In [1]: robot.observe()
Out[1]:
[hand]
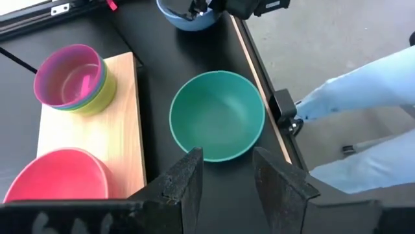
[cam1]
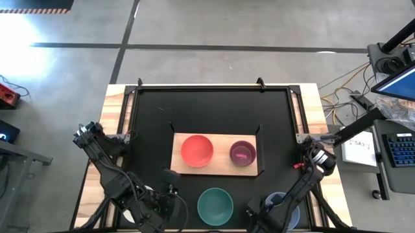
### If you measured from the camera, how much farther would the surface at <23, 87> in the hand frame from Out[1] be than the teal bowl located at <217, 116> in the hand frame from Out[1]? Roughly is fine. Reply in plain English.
The surface at <23, 87> in the hand frame from Out[1] sits 105 mm further back.

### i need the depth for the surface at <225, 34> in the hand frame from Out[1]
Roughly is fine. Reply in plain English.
The camera is 473 mm from the surface at <225, 34> in the hand frame from Out[1].

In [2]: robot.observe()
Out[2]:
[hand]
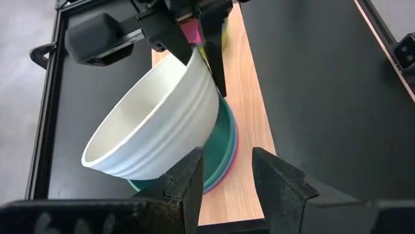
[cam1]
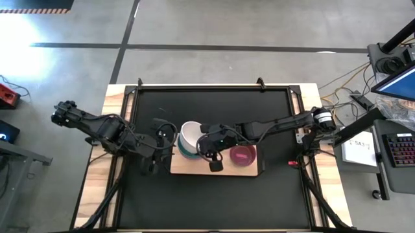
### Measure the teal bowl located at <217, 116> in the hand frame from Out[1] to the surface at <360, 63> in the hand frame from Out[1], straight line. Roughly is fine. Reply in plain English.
Roughly 1327 mm in a straight line.

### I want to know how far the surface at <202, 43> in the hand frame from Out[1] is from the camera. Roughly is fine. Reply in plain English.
It's about 471 mm away.

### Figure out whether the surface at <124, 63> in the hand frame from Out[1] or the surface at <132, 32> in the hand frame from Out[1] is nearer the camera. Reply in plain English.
Closer: the surface at <124, 63> in the hand frame from Out[1]

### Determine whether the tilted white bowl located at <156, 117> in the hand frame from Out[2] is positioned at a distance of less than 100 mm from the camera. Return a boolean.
false

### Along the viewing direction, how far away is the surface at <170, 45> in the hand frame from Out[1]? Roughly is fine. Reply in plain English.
It's about 480 mm away.

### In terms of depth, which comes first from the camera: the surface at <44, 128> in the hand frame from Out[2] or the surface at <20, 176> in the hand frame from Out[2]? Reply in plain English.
That would be the surface at <44, 128> in the hand frame from Out[2].

